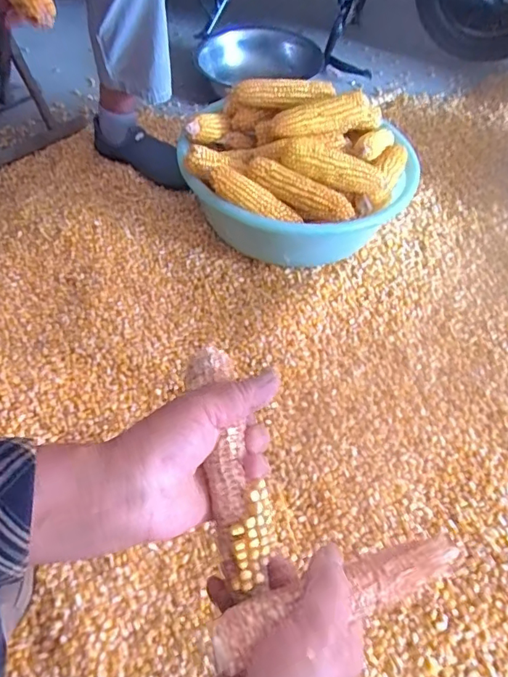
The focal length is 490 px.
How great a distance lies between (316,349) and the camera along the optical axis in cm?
80.0

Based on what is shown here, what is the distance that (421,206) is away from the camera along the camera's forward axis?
103.3 centimetres

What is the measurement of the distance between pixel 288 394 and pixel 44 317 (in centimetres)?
44.7

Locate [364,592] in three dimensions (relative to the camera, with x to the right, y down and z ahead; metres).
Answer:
(0.068, 0.156, 0.304)

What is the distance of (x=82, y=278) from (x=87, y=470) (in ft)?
2.264

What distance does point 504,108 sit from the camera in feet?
3.980

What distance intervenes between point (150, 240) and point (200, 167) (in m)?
0.216

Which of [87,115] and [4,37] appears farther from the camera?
[87,115]

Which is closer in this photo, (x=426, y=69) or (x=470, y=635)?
(x=470, y=635)

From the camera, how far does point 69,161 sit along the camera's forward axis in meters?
1.197

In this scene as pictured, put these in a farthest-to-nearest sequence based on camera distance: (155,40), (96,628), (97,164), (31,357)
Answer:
(97,164) > (155,40) > (31,357) > (96,628)

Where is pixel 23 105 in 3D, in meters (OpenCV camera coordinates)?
(-0.716, -0.725, 1.536)

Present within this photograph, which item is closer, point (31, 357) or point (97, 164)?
point (31, 357)

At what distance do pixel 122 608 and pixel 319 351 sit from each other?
45.2 cm

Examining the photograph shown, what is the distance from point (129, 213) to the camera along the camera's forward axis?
3.313 ft

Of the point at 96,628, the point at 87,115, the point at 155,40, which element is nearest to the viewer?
the point at 96,628

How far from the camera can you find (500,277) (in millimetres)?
891

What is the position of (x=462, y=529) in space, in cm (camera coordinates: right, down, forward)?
(27.1, 24.9, 64.3)

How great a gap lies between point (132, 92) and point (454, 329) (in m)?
0.816

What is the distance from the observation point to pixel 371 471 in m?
0.672

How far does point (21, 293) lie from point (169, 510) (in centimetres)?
74.2

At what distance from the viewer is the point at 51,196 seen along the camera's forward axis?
1.065 metres

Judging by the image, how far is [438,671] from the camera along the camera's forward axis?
0.557 meters
